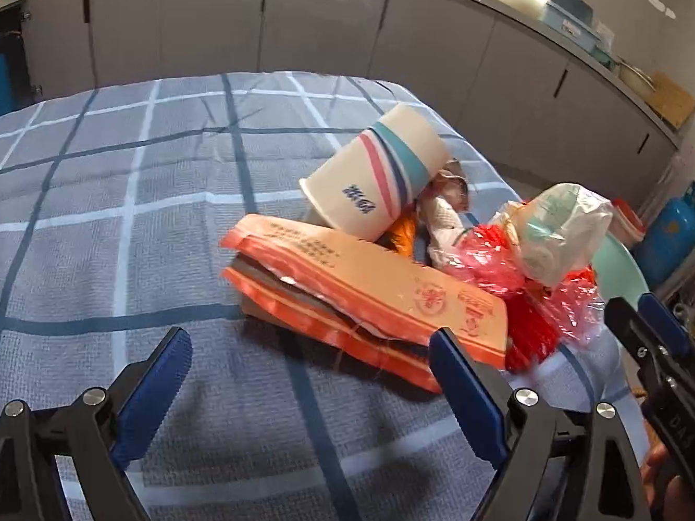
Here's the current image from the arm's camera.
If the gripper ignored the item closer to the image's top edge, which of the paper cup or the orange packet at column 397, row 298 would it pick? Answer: The orange packet.
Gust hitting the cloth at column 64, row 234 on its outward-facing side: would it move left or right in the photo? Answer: Right.
